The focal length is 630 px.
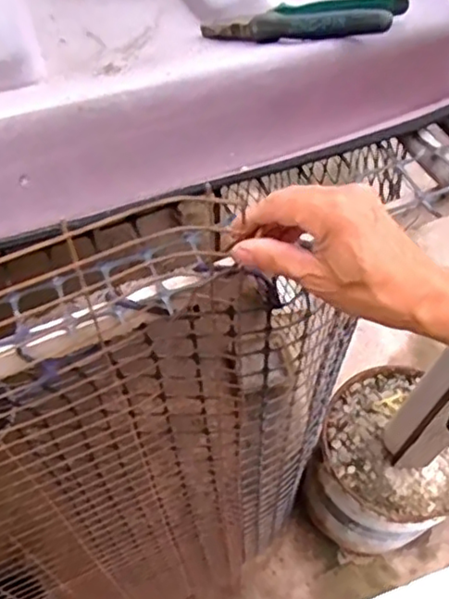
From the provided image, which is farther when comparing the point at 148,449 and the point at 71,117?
the point at 148,449

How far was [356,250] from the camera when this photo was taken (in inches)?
14.93

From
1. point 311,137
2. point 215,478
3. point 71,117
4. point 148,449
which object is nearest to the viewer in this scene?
point 71,117

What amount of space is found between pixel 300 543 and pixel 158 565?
1.156 ft

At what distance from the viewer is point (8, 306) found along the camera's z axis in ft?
1.558

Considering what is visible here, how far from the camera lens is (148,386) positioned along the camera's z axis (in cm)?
63.4

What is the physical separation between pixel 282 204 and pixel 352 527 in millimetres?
935

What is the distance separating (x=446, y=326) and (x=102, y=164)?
0.285 metres

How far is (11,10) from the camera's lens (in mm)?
689

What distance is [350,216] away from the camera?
1.254 feet

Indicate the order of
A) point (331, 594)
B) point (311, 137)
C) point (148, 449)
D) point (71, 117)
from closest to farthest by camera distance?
point (71, 117)
point (311, 137)
point (148, 449)
point (331, 594)

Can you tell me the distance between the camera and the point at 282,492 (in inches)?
38.92

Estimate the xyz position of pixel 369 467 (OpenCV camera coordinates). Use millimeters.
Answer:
(255, 297, 1086)

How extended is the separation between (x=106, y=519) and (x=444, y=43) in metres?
0.741

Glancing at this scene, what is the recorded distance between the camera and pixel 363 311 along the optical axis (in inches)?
15.52

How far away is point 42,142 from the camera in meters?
0.488

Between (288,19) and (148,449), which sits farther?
(148,449)

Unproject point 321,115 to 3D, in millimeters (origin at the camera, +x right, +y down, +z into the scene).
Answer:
(81, -152, 541)

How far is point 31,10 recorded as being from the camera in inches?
27.44

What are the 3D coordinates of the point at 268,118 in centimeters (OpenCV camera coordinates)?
(3.6, -14.5, 52.6)

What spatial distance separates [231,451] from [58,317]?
13.17 inches

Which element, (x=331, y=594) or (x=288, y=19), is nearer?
(x=288, y=19)

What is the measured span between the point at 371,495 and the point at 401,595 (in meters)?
0.378
